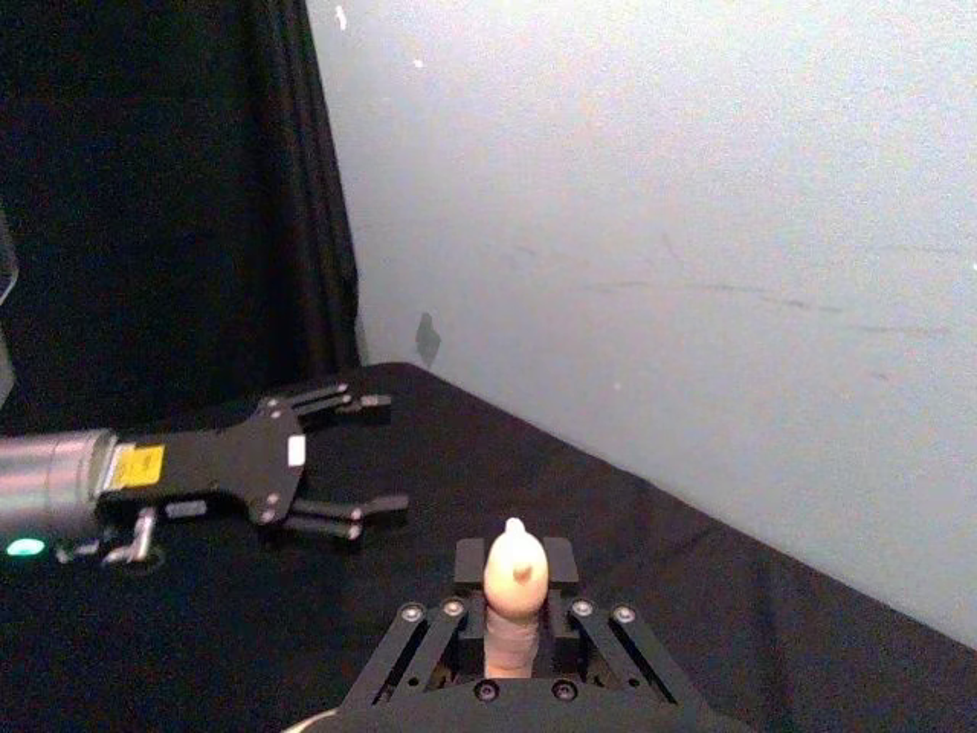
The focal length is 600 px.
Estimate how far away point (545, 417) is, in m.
0.621
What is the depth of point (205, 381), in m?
0.920
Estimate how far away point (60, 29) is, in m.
0.726
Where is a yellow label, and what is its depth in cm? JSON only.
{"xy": [138, 464], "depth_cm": 30.3}
